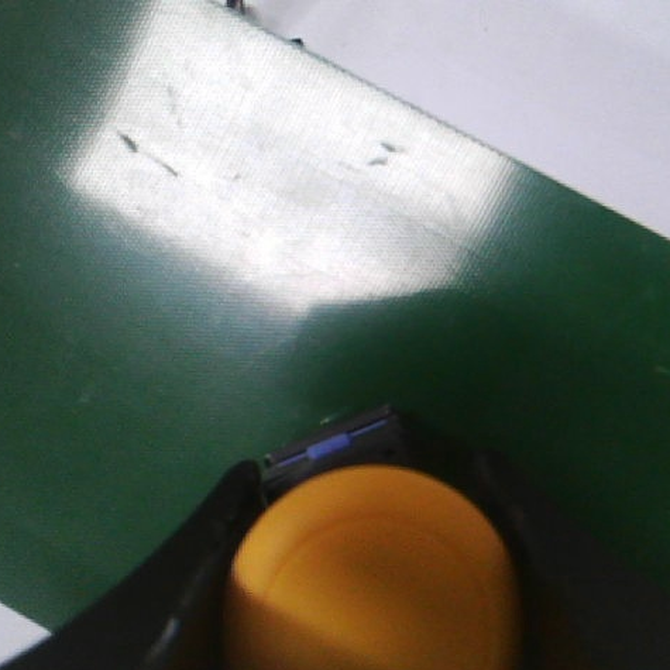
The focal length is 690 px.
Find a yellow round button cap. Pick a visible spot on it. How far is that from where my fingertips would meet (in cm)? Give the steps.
Where the fingertips would meet: at (378, 512), depth ~ 11.7 cm
Yellow round button cap: at (373, 571), depth ~ 8.2 cm
Ahead = object depth - fingertip depth = 8.2 - 11.7 = -3.5 cm
Right of the fingertips ~ -0.2 cm
Down from the fingertips ~ -0.3 cm
Total distance = sqrt(ahead**2 + right**2 + down**2) = sqrt((-3.5)**2 + (-0.2)**2 + (-0.3)**2) = 3.5 cm
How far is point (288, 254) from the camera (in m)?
0.161
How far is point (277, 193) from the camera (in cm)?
16.1
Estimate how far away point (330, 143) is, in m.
0.161
